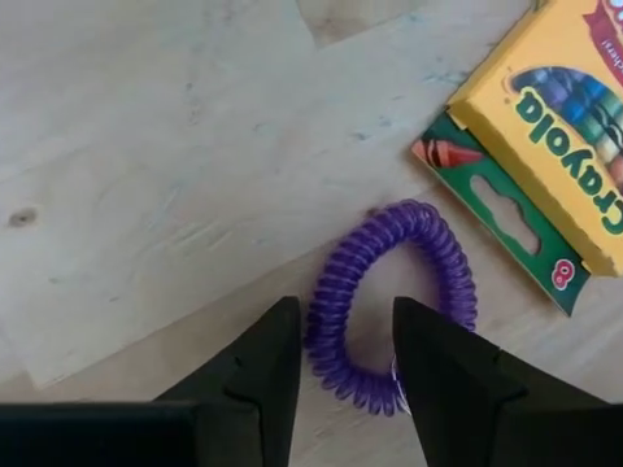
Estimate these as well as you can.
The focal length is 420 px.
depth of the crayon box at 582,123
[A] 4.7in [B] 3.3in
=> A
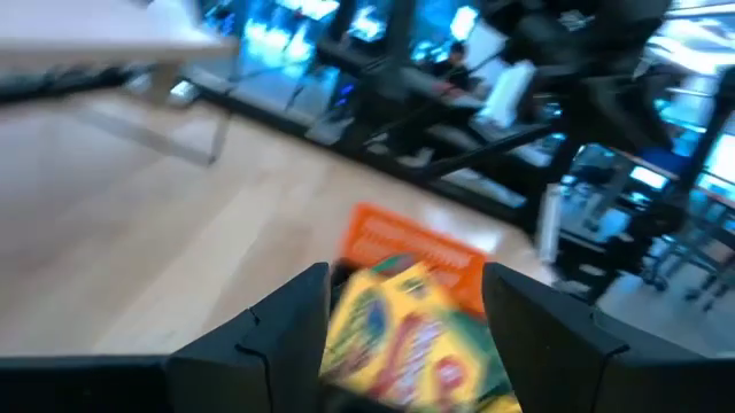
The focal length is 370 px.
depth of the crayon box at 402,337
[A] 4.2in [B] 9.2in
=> B
